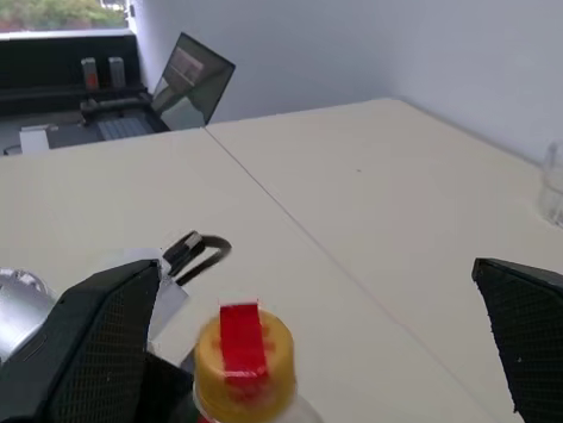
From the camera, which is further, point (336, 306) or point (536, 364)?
point (336, 306)

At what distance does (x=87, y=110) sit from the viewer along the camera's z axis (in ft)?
3.491

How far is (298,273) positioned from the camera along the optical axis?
438 millimetres

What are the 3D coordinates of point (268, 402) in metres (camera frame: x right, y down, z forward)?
(-0.004, 0.053, 0.129)

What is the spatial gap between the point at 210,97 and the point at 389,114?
0.346m

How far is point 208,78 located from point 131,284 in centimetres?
89.2

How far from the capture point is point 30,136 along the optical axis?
103.0 cm

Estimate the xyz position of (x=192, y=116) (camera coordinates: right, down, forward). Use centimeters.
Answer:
(-18.0, -19.0, 94.6)

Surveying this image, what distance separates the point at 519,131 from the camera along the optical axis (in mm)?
671

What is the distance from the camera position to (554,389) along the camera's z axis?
0.077m

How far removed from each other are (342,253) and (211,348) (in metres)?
0.348

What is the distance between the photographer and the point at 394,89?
84.8 centimetres

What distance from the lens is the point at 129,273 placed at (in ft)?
0.287

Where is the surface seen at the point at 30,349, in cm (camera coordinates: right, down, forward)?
(-3.5, 1.9, 6.3)

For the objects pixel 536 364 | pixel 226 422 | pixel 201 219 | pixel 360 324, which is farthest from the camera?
pixel 201 219

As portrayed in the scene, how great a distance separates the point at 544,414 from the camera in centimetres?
7.9

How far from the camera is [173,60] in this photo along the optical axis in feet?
3.386

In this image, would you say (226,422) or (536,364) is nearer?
(536,364)

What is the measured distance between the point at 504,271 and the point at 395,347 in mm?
292

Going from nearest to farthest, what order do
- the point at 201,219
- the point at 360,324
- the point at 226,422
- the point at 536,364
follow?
the point at 536,364, the point at 226,422, the point at 360,324, the point at 201,219

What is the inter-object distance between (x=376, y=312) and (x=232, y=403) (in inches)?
11.36

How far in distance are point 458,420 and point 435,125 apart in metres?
0.535
